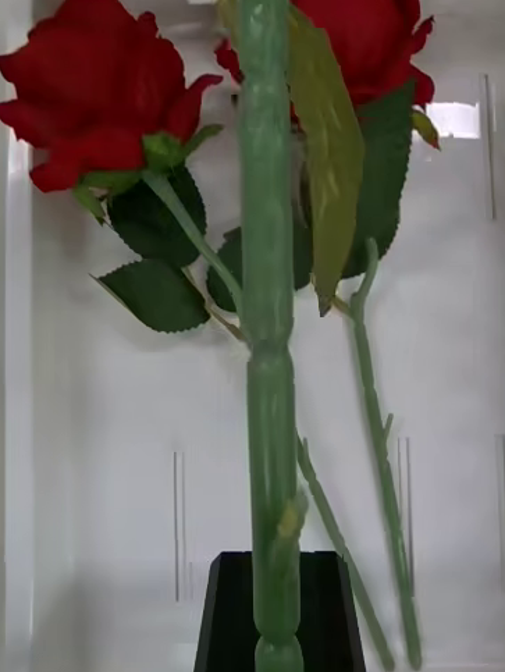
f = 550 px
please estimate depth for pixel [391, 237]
9.5 inches

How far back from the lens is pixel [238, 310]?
10.1 inches

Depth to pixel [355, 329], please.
10.4 inches

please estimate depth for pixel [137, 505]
10.6 inches

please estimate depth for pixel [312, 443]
10.5 inches

